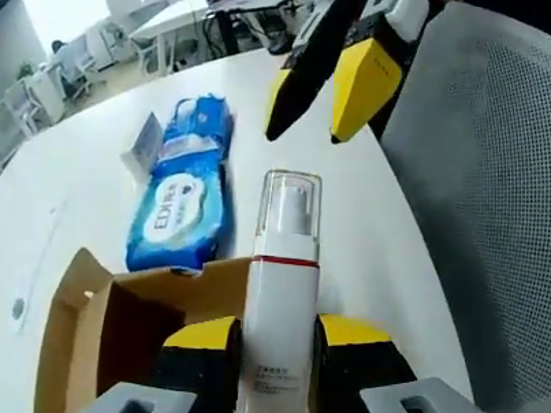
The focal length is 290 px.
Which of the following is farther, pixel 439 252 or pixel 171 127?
pixel 171 127

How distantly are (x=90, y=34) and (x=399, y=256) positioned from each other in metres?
5.24

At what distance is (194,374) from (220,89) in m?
0.61

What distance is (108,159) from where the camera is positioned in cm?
51.6

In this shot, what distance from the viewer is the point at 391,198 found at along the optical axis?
0.32 metres

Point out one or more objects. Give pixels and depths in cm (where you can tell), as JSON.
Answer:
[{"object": "open box", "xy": [90, 330]}, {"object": "bottle", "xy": [276, 330], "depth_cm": 10.2}]

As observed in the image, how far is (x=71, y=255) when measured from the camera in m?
0.37

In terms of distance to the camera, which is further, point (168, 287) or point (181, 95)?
point (181, 95)

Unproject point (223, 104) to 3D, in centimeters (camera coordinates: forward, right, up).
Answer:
(46.5, -8.9, 17.2)

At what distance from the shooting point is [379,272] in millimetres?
265

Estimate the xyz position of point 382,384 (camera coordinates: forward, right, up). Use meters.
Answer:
(0.061, 0.027, -0.047)

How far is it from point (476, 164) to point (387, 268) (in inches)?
5.40

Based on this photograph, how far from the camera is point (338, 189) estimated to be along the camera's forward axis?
343 millimetres

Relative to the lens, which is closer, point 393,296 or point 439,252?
point 393,296

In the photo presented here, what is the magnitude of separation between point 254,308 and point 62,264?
1.371 ft

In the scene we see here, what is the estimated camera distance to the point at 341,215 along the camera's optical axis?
318 mm

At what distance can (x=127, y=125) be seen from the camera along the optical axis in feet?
1.95

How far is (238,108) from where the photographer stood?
0.52m
